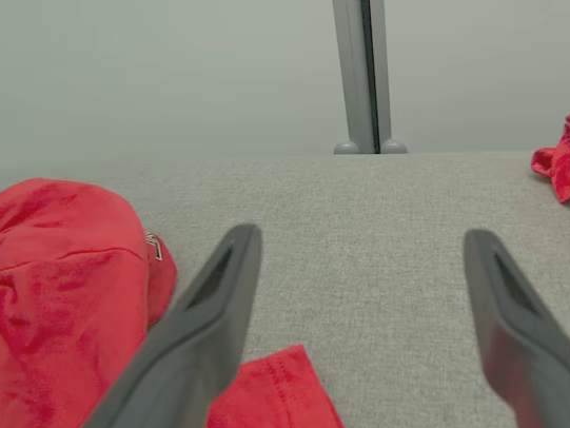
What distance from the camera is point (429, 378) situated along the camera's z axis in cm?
23.3

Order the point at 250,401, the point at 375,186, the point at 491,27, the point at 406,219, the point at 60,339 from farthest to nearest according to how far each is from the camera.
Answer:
1. the point at 491,27
2. the point at 375,186
3. the point at 406,219
4. the point at 60,339
5. the point at 250,401

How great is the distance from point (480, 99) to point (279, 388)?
57.7 cm

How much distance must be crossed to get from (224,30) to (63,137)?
1.174 ft

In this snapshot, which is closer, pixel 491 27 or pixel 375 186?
pixel 375 186

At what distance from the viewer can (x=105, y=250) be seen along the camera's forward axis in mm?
267

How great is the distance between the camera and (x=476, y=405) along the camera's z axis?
218mm

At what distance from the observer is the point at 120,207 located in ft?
1.08

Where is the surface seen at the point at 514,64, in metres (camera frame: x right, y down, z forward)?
(0.301, -0.199, 0.642)

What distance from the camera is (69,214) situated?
0.34 metres

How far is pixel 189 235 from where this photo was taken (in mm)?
375

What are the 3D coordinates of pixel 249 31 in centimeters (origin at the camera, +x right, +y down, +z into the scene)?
(-4.8, -25.2, 72.3)

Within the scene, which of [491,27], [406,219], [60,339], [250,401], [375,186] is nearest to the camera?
[250,401]

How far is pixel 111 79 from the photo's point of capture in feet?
2.72

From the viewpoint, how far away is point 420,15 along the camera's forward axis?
0.65 metres

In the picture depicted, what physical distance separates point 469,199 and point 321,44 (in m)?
0.41

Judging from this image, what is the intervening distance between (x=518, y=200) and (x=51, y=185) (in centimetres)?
32.5

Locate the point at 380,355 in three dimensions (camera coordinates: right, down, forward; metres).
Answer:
(0.047, 0.069, 0.249)

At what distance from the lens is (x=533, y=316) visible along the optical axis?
0.08 meters

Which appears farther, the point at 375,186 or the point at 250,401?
the point at 375,186

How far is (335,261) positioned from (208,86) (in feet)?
1.75

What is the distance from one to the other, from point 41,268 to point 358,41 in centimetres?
54.5

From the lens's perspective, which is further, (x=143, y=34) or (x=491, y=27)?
(x=143, y=34)
